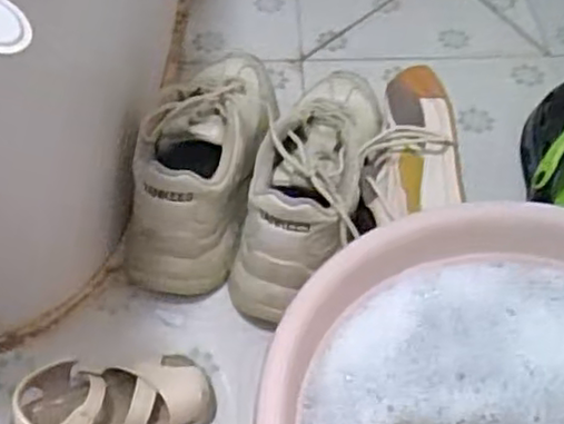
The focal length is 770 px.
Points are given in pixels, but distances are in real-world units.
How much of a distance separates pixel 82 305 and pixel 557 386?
41.0cm

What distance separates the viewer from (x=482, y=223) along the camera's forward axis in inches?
22.84

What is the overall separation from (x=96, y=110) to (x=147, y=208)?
4.30 inches

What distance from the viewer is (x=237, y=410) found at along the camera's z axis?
2.065 feet

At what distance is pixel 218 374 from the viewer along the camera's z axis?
64.9 cm

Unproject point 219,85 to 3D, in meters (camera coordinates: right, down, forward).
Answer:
(-0.061, -0.124, 0.750)

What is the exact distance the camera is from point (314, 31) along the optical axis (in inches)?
37.25

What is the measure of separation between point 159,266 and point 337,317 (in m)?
0.191

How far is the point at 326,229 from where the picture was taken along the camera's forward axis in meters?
0.632

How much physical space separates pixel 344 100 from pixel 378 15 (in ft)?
0.828

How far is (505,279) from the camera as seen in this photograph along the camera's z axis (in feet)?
1.917

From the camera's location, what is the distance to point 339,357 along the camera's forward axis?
0.538 metres

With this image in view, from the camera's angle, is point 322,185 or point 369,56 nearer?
point 322,185

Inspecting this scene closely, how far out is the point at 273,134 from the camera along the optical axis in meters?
0.663

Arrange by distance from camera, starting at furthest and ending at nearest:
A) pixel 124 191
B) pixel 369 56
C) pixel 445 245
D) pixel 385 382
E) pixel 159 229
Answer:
pixel 369 56 > pixel 124 191 > pixel 159 229 > pixel 445 245 > pixel 385 382

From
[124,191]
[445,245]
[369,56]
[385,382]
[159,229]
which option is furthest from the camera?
[369,56]

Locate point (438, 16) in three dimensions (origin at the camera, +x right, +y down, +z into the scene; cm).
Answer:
(19.9, -24.8, 97.4)

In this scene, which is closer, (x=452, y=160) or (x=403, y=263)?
(x=403, y=263)

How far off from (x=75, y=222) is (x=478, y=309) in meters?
0.371

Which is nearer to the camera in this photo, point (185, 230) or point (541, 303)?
point (541, 303)

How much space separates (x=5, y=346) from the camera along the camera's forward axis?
2.182 feet

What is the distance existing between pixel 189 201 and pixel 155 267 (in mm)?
72

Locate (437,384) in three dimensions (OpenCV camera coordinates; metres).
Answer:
(0.108, 0.120, 0.531)
